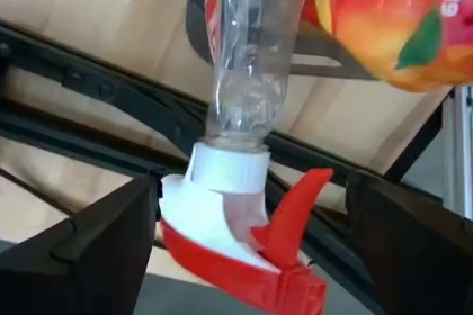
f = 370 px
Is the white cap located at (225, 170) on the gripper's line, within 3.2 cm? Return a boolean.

True

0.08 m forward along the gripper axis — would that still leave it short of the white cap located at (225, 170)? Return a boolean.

False

